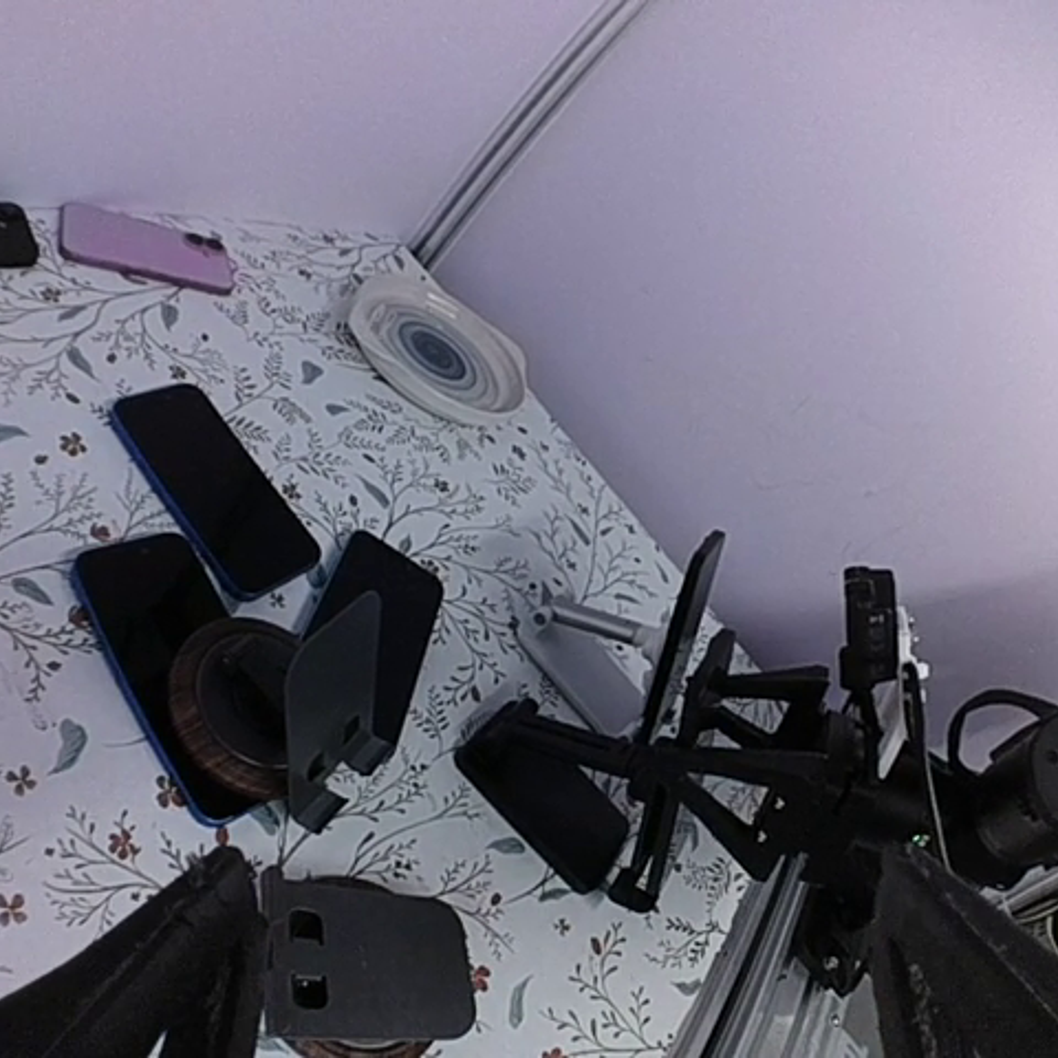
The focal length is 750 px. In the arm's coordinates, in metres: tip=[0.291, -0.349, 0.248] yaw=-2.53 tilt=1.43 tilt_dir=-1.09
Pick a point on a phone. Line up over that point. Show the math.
Phone: pixel (236, 519)
Spot straight below the gripper: (157, 1054)
Offset right in the picture ≈ -0.054 m (measured in the arm's xy plane; from this camera angle, the point appears right of the landing spot)
Offset up in the picture ≈ 0.273 m
Picture right, in the arm's axes = (cos(yaw), sin(yaw)) = (cos(-2.53), sin(-2.53)) = (-0.819, -0.574)
Picture up, in the arm's axes = (-sin(yaw), cos(yaw)) = (0.574, -0.819)
Move = offset right · picture right + offset up · picture up = -0.054 · (-0.819, -0.574) + 0.273 · (0.574, -0.819) = (0.201, -0.193) m
New position = tip + move = (0.291, -0.349) + (0.201, -0.193) = (0.492, -0.542) m
Distance to move = √(0.201² + (-0.193)²) = 0.279 m
Lined up before moving (within 0.02 m)? 0.279 ≥ 0.02, so no
